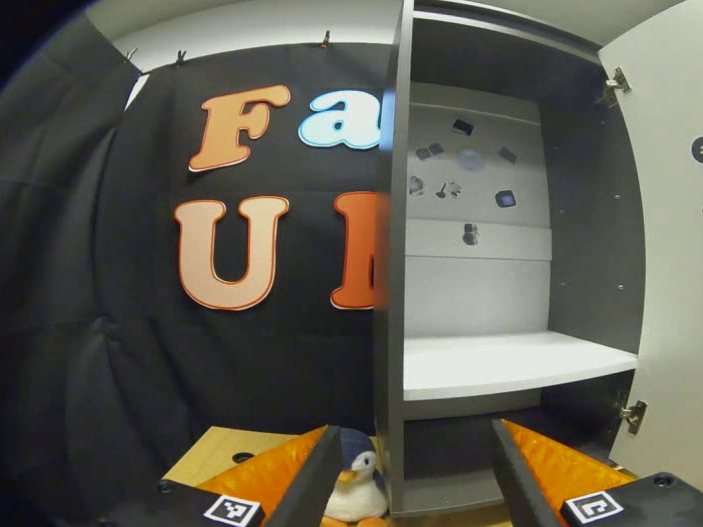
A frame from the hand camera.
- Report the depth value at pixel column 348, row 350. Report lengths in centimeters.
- Approximately 72.2 centimeters.
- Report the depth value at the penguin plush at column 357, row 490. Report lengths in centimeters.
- Approximately 35.6 centimeters.
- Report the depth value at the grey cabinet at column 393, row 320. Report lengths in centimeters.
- Approximately 27.5 centimeters.
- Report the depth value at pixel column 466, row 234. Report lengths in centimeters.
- Approximately 56.6 centimeters.
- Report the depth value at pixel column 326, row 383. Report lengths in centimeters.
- Approximately 72.1 centimeters.
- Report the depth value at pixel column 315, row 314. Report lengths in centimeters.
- Approximately 73.1 centimeters.
